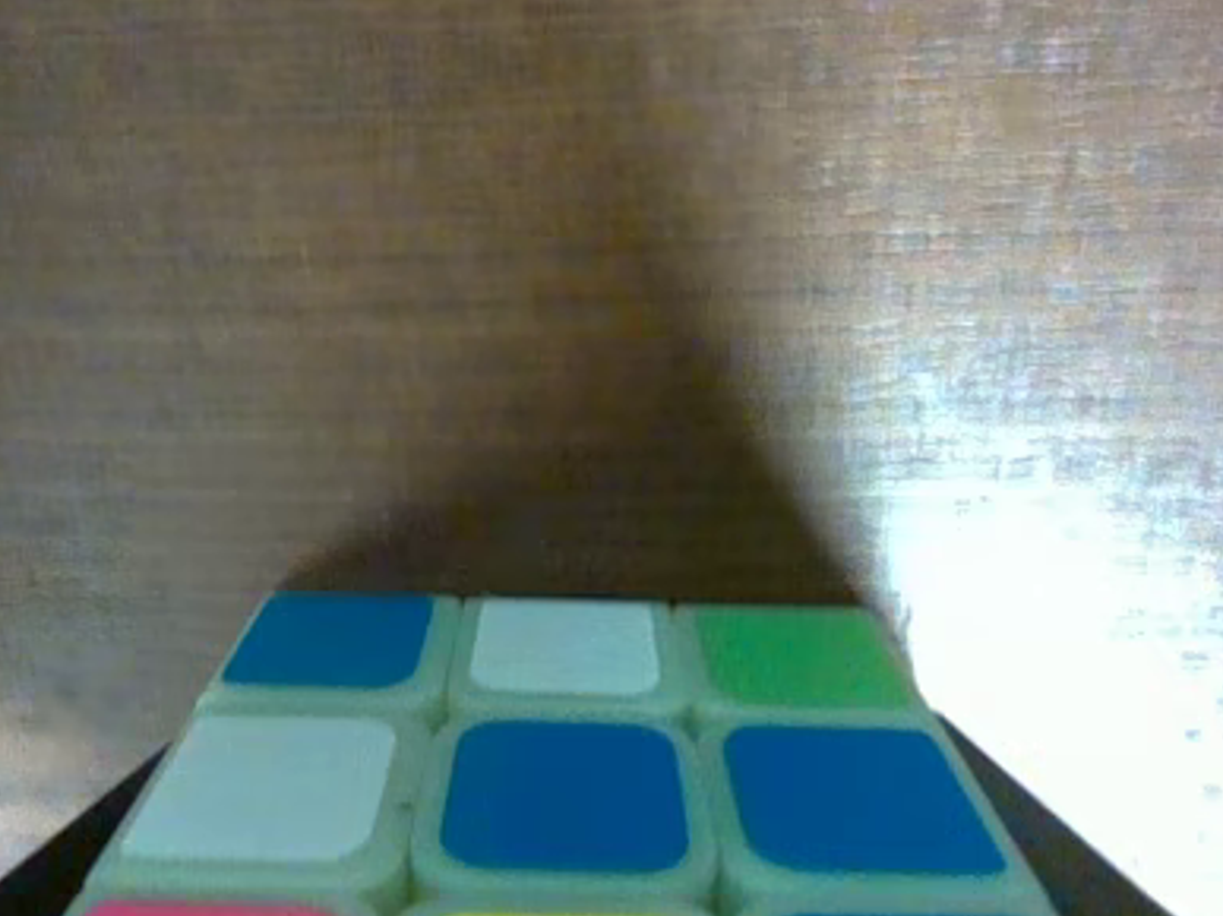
What's the cube seen at (564, 813)'s width?
A) 8 cm B) 4 cm C) 2 cm
C
What depth would a depth sensor at the camera report for the cube seen at (564, 813)?
A) 1 cm B) 7 cm C) 3 cm
B
